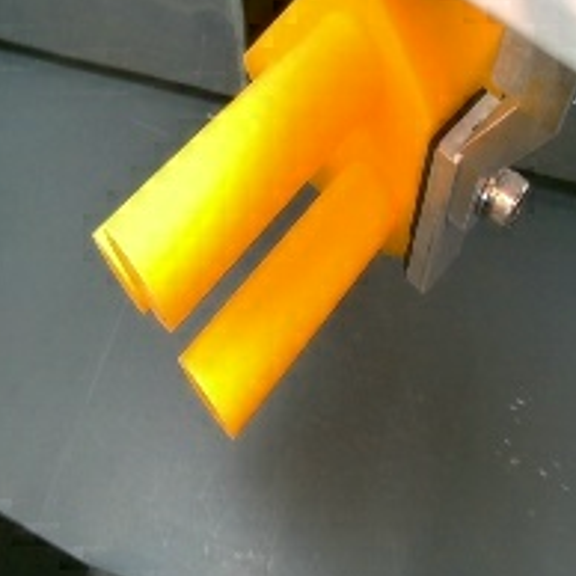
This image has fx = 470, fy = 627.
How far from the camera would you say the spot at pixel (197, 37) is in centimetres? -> 29.2
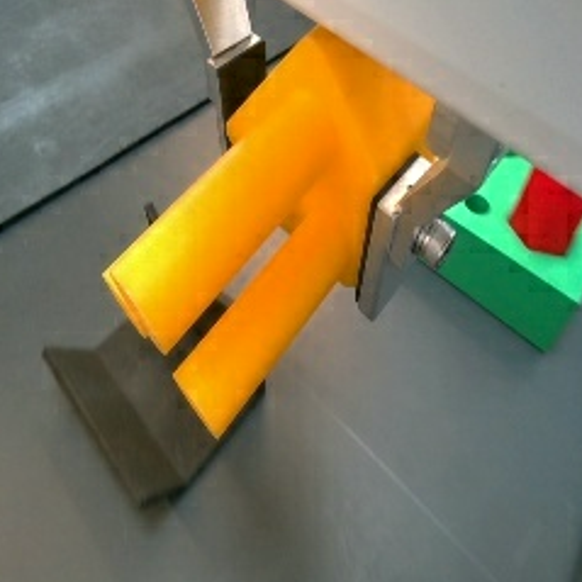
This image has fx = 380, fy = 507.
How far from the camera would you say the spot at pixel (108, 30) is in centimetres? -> 43.8
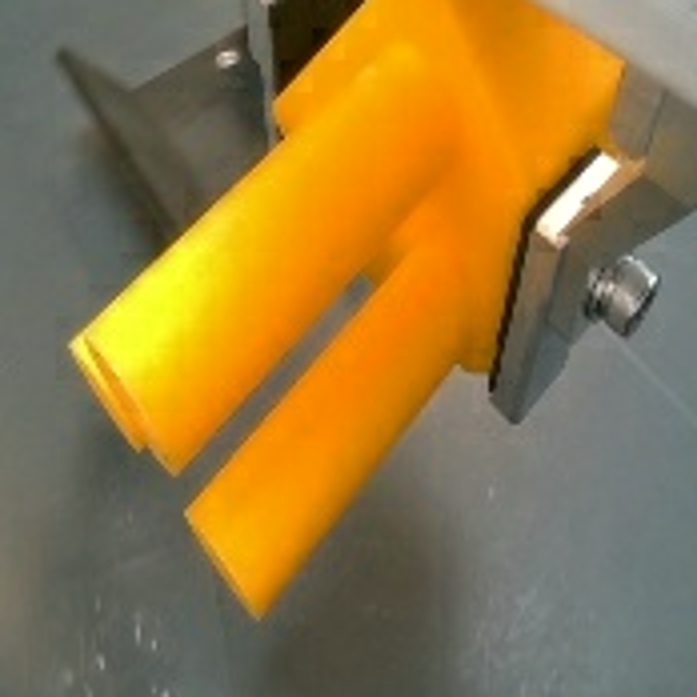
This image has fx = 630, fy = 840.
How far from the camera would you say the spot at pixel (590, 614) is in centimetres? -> 20.1
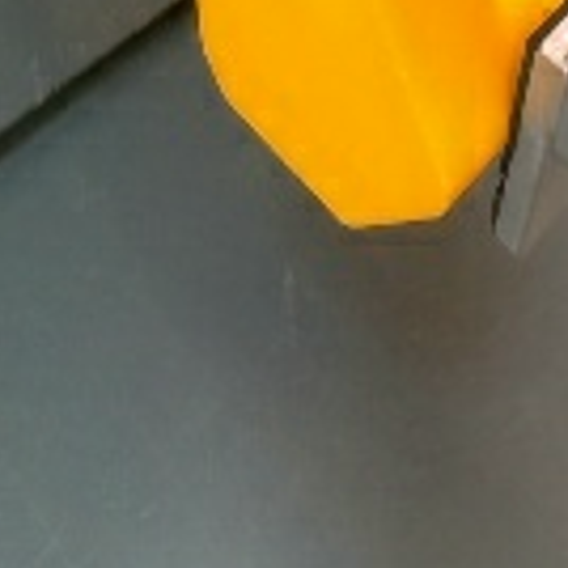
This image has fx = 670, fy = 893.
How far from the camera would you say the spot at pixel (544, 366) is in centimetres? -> 17.5
